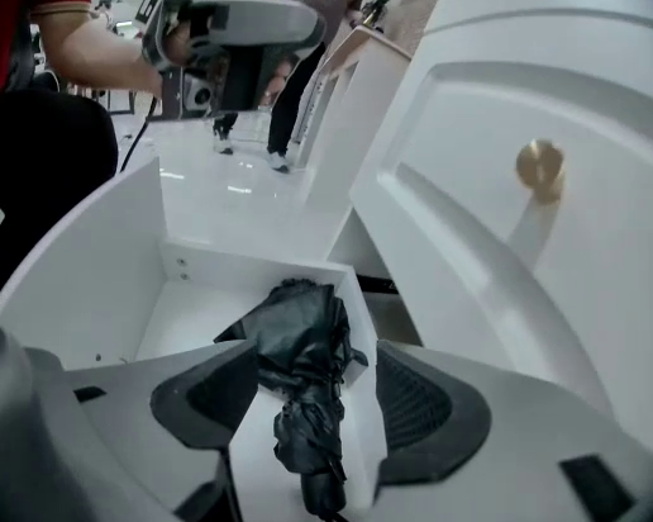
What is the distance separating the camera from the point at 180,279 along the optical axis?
0.242m

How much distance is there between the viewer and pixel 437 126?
0.133m

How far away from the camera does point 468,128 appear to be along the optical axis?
0.342ft

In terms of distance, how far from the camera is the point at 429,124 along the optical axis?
14.2 centimetres

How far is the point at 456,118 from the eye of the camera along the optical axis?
0.375 ft

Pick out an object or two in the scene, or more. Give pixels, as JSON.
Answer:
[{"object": "umbrella", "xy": [304, 394]}, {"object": "drawer floor", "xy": [194, 318]}]

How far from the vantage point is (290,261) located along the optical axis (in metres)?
0.254

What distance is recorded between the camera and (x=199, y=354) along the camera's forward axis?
0.195 feet
